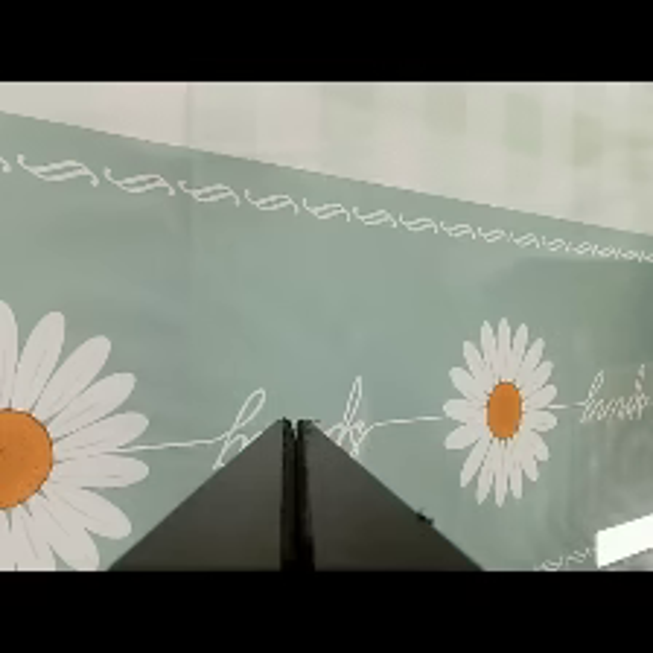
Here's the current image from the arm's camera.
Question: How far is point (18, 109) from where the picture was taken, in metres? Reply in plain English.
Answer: The distance between the lens and point (18, 109) is 0.268 metres.

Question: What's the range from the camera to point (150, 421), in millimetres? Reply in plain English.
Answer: Along the camera's viewing axis, point (150, 421) is 303 millimetres out.

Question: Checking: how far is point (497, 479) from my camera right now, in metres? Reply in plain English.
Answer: The camera is separated from point (497, 479) by 0.454 metres.

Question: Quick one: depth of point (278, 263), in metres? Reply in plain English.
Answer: Point (278, 263) lies at roughly 0.344 metres from the camera.

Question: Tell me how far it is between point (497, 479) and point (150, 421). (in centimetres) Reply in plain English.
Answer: A straight line from point (497, 479) to point (150, 421) would be 25.0 centimetres long.

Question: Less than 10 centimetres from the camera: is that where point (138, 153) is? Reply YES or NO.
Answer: NO

